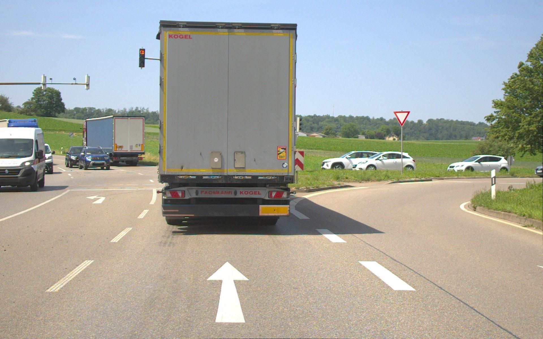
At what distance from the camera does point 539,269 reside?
13.4 metres

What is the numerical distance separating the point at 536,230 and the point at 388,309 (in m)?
11.3

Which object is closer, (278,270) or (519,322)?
(519,322)

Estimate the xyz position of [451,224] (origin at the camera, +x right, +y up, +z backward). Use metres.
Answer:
(4.02, -1.29, -21.45)

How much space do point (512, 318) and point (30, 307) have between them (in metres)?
4.71

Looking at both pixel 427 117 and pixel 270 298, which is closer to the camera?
pixel 270 298

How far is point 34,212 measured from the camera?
24.3 meters

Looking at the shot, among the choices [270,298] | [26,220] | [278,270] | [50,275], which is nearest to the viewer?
[270,298]

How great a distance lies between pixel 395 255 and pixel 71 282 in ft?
18.3

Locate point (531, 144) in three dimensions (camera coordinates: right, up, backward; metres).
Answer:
(20.01, 1.64, -74.06)

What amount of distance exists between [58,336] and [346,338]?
2.41 meters

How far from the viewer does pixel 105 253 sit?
14.8 metres

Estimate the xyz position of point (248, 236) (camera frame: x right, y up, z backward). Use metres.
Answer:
(-0.39, -1.30, -18.00)

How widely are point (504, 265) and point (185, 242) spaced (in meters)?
5.63

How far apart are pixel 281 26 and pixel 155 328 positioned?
10.0 m

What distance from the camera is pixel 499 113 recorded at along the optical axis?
249ft

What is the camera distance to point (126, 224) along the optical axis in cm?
2033

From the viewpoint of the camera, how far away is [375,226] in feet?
67.8

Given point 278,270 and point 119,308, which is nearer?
point 119,308

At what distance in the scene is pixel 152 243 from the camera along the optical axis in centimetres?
1709

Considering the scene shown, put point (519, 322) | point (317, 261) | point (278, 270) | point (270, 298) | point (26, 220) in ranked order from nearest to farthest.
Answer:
point (519, 322), point (270, 298), point (278, 270), point (317, 261), point (26, 220)

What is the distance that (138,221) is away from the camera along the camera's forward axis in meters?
21.3

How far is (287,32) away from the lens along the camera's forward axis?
57.8 feet
